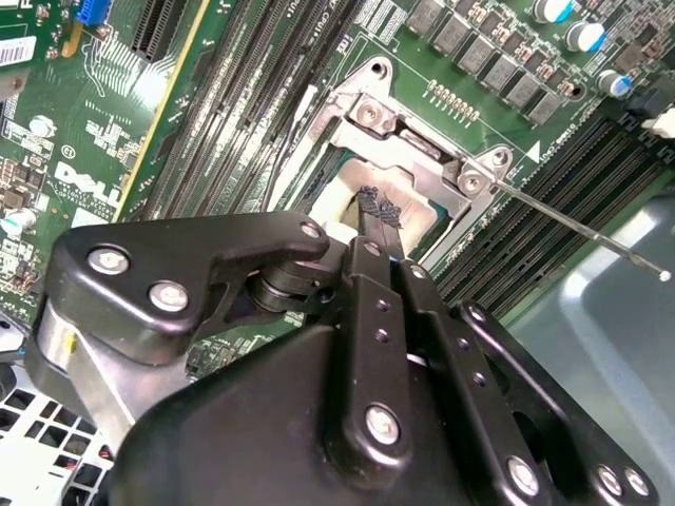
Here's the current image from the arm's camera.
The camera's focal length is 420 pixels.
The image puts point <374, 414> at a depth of 2.5 inches.
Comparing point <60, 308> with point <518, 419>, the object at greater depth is point <518, 419>.
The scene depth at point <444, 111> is 5.8 inches.
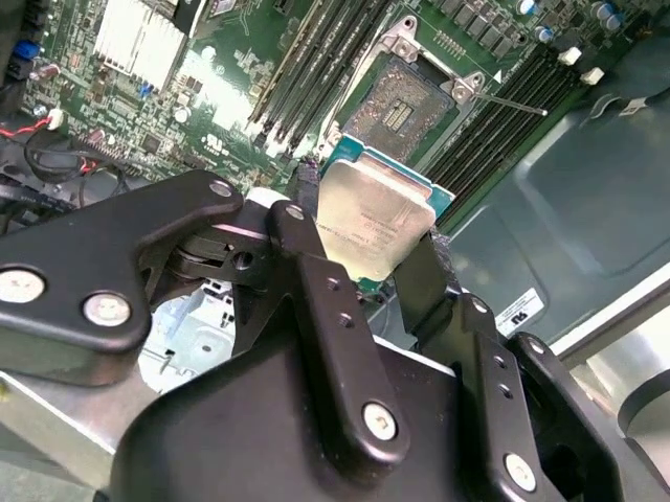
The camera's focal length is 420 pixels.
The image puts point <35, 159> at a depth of 11.4 inches.
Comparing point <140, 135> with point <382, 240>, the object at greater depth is point <140, 135>.
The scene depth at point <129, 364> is 2.4 inches.
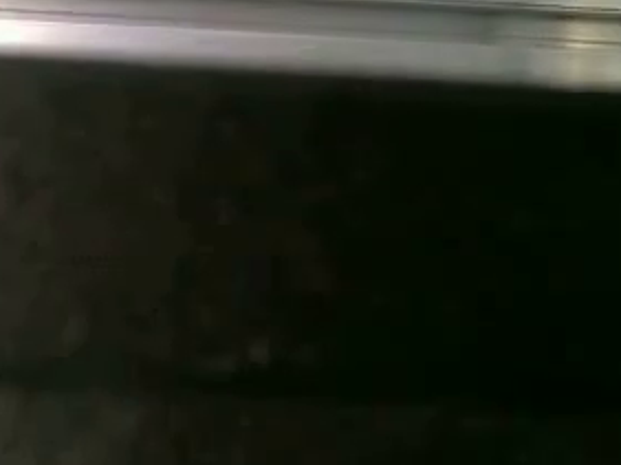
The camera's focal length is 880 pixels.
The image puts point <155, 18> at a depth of 7.8 inches.
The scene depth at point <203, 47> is 7.8 inches.
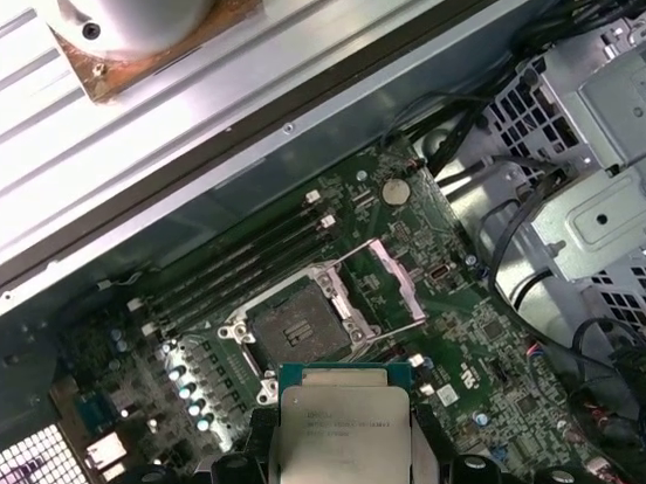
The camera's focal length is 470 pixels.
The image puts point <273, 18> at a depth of 14.8 inches.
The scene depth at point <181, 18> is 13.6 inches.
